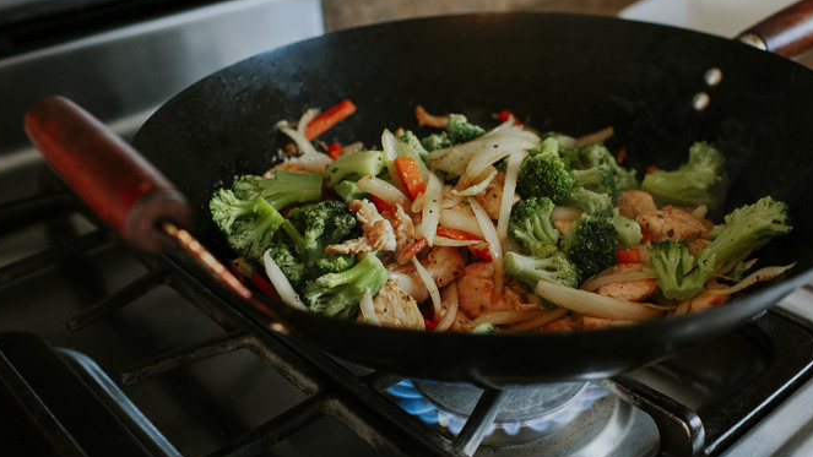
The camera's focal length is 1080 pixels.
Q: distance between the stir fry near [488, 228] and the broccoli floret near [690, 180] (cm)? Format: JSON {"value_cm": 10.8}
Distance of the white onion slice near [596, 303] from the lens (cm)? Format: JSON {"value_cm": 46.6}
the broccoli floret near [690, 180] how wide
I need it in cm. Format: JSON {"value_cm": 3.8}
